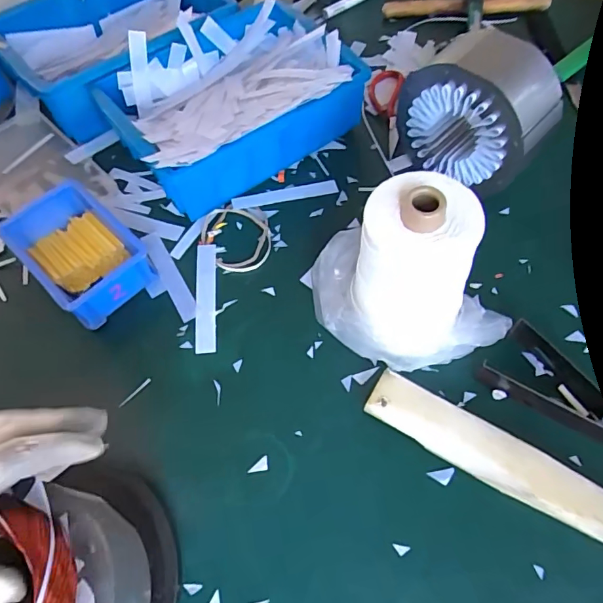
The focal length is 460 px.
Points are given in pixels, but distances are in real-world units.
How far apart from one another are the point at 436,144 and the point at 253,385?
334mm

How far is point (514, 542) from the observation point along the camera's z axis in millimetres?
371

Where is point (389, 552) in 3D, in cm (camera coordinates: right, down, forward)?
(7.1, 20.2, 37.3)

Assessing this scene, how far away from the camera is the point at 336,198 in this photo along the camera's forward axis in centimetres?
55.9

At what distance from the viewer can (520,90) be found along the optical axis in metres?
0.471

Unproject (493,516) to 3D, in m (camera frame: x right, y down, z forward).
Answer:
(0.157, 0.176, 0.380)

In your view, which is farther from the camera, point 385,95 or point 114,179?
point 385,95

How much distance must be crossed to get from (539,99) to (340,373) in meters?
0.348

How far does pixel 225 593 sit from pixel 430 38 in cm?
75.8

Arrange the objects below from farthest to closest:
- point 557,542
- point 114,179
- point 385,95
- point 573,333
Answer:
point 385,95
point 114,179
point 573,333
point 557,542

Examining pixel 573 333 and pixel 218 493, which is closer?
pixel 218 493

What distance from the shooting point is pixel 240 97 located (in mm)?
515

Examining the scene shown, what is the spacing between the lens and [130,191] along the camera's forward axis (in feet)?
1.884

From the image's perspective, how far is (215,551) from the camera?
38.1 cm

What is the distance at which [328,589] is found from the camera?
36.3cm

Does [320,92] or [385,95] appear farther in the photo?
[385,95]

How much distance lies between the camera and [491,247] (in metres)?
0.511

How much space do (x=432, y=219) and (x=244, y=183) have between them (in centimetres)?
29.0

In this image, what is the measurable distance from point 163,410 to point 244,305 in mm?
131

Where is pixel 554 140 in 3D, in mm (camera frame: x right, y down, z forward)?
(318, -203, 585)

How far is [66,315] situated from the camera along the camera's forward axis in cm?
50.9

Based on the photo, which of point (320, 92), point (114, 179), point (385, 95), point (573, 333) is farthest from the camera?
point (385, 95)

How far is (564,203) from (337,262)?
0.300 metres
